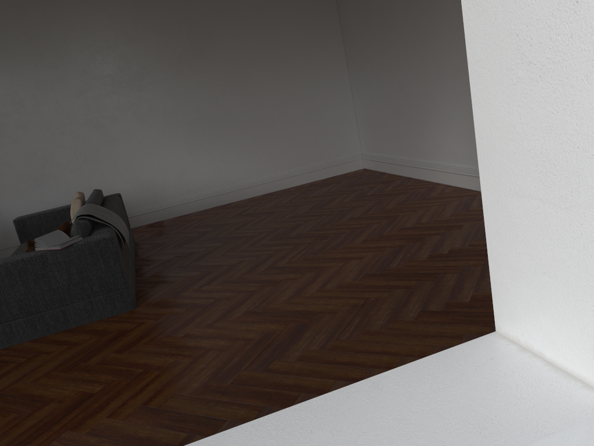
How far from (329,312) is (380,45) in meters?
4.65

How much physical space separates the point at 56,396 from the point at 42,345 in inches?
37.2

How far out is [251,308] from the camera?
3.73 m

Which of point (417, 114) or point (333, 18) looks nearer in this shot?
point (417, 114)

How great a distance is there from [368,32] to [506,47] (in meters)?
6.71

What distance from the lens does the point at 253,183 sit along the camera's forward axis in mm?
7868

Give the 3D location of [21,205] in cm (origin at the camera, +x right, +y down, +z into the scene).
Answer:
(-374, -39, 699)

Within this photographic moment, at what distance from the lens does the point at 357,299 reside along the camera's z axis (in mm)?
3501

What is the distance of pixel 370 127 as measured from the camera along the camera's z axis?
25.5ft

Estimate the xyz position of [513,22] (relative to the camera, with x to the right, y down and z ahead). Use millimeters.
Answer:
(335, -327, 798)

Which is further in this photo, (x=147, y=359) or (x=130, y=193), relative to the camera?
(x=130, y=193)

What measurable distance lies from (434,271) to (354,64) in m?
4.89

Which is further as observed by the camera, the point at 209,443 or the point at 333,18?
the point at 333,18

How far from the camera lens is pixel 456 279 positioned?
3.51 meters

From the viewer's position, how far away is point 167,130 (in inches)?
290

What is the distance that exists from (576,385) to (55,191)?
24.1ft

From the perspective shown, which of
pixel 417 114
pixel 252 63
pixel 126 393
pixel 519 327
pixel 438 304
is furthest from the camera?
pixel 252 63

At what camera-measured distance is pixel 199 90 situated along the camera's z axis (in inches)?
290

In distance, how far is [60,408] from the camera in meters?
2.90

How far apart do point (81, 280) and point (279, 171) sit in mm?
4408

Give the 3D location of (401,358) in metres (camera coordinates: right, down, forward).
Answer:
(0.55, 0.65, 2.69)

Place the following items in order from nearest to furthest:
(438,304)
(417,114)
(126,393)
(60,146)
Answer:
(126,393)
(438,304)
(417,114)
(60,146)

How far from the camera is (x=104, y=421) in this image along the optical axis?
268cm
